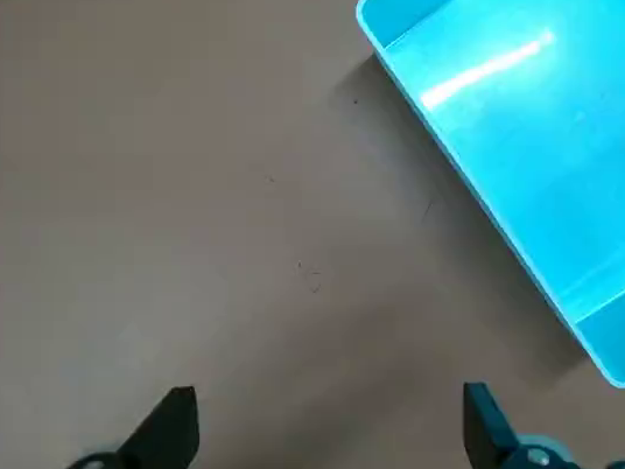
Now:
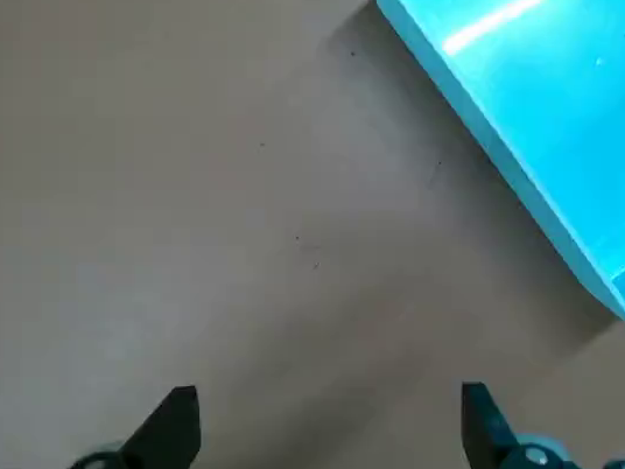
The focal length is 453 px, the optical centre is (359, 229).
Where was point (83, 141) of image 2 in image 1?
[111, 170]
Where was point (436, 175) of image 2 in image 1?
[427, 214]
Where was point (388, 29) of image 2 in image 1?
[388, 82]
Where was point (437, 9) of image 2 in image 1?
[433, 66]
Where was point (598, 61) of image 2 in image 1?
[579, 117]
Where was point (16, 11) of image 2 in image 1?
[62, 55]
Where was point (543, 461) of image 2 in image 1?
on the gripper
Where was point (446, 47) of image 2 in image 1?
[439, 99]
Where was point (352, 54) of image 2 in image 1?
[355, 102]
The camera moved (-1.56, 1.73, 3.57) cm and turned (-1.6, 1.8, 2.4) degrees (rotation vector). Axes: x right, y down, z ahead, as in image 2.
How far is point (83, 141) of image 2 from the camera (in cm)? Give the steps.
Match in image 1: (111, 170)
Lens distortion: small
Corrected for the turn = (111, 170) rotated by (1.6, -1.8, -2.4) degrees = (89, 167)
Shift in y = 167 - 141 = 26 px
Pixels from centre = 167 - 229 = -62 px
Depth = (focal length · move down - pixels from centre · move ahead) / shift = (453 · 1.73 - (-62) · 3.57) / 26 = (783.69 - (-221.34)) / 26 = 1005.03 / 26 = 38.7 cm
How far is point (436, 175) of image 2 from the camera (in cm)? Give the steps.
Match in image 1: (427, 214)
Lens distortion: small
Corrected for the turn = (427, 214) rotated by (1.6, -1.8, -2.4) degrees = (412, 199)
Shift in x = 412 - 436 = -24 px
Pixels from centre = 412 - 359 = 53 px
Depth = (focal length · move right - pixels from centre · move ahead) / shift = (453 · (-1.56) - 53 · 3.57) / (-24) = (-706.68 - 189.21) / (-24) = -895.89 / (-24) = 37.3 cm
